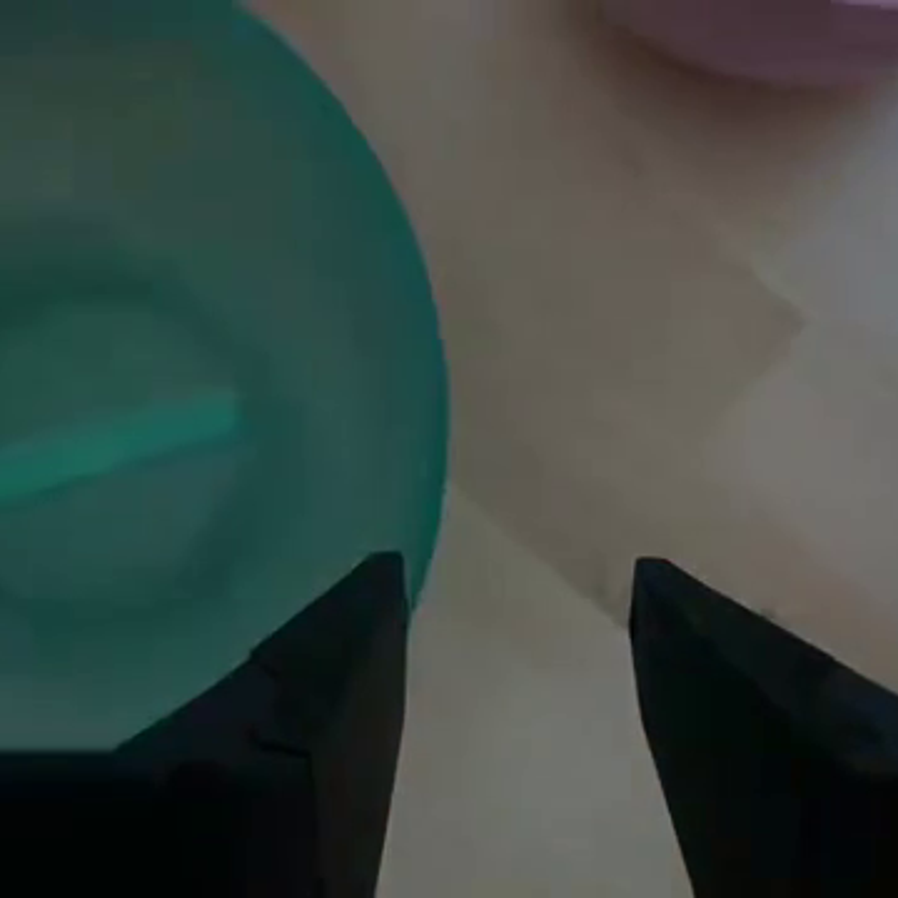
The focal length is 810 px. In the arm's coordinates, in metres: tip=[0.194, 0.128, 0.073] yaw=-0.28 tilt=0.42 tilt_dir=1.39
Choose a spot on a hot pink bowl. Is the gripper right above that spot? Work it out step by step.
Hot pink bowl: at (784, 41)
Where the gripper would land: (497, 550)
Error right in the picture ≈ 0.053 m
Error up in the picture ≈ 0.098 m
Picture right, in the arm's axes = (cos(yaw), sin(yaw)) = (cos(-0.28), sin(-0.28)) = (0.961, -0.276)
Picture up, in the arm's axes = (-sin(yaw), cos(yaw)) = (0.276, 0.961)
Move = error right * picture right + error up * picture up = 0.053 * (0.961, -0.276) + 0.098 * (0.276, 0.961) = (0.078, 0.080) m
Goal = tip + move = (0.194, 0.128) + (0.078, 0.080) = (0.272, 0.208) m
Distance to move = sqrt(0.078^2 + 0.080^2) = 0.112 m
Lined up (within 0.02 m)? 0.112 >= 0.02, so no
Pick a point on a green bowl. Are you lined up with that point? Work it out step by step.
Green bowl: at (41, 382)
Where the gripper would land: (497, 550)
Error right in the picture ≈ -0.109 m
Error up in the picture ≈ 0.039 m
Picture right, in the arm's axes = (cos(yaw), sin(yaw)) = (cos(-0.28), sin(-0.28)) = (0.961, -0.276)
Picture up, in the arm's axes = (-sin(yaw), cos(yaw)) = (0.276, 0.961)
Move = error right * picture right + error up * picture up = -0.109 * (0.961, -0.276) + 0.039 * (0.276, 0.961) = (-0.094, 0.068) m
Goal = tip + move = (0.194, 0.128) + (-0.094, 0.068) = (0.100, 0.196) m
Distance to move = sqrt((-0.094)^2 + 0.068^2) = 0.116 m
Lined up (within 0.02 m)? 0.116 >= 0.02, so no
